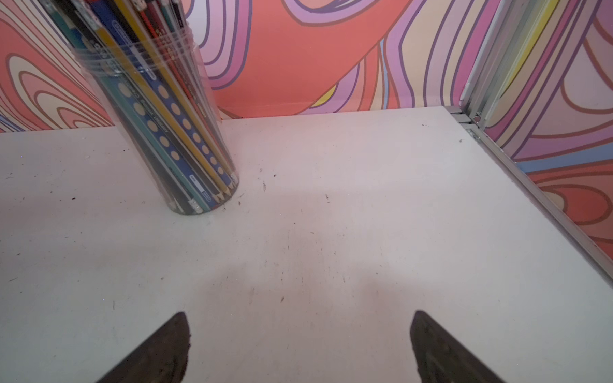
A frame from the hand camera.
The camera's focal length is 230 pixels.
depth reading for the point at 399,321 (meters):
0.164
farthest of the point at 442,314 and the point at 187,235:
point at 187,235
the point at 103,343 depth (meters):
0.164
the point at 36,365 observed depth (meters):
0.156
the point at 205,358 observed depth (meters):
0.154
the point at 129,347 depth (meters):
0.161
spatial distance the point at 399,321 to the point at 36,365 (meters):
0.259
